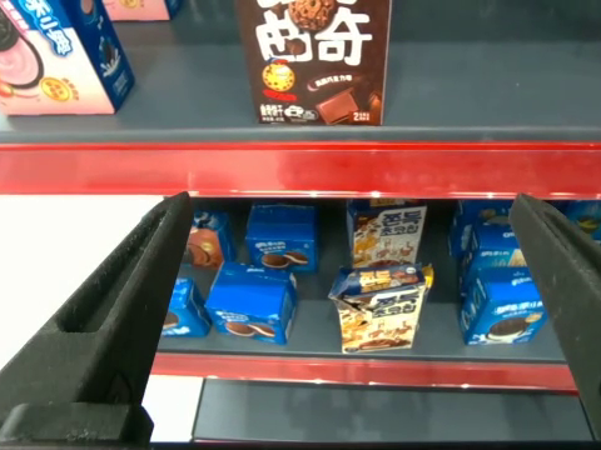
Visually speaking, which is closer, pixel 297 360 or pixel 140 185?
pixel 140 185

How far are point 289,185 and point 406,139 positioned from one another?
3.17 inches

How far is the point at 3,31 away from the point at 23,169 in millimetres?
81

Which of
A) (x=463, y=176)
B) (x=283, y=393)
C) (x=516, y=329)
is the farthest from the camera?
(x=283, y=393)

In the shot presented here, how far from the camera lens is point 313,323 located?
0.589 metres

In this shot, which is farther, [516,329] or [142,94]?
[516,329]

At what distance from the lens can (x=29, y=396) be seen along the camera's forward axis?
0.069 meters

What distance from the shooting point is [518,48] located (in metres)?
0.328

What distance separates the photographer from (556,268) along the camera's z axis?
10.1 centimetres

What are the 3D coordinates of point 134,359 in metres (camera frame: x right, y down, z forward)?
(-0.035, 0.029, 0.089)

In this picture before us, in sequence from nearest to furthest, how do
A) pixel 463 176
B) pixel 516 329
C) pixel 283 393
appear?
pixel 463 176, pixel 516 329, pixel 283 393

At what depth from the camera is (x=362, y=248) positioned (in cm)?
60.0

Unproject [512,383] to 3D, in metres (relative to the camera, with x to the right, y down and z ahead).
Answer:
(0.295, 0.220, 0.550)

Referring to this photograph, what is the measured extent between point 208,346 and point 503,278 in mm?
406

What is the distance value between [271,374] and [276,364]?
2.2 centimetres

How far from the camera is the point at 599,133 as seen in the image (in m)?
0.250

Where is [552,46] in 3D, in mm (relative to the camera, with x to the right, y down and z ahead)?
(209, -148, 329)

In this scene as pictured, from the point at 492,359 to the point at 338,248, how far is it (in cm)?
27.3

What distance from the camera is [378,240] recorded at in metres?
0.589

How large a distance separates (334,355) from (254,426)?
0.372m

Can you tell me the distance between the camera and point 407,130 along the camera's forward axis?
256 mm

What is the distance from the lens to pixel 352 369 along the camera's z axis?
0.565 metres

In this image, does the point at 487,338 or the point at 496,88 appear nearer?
the point at 496,88
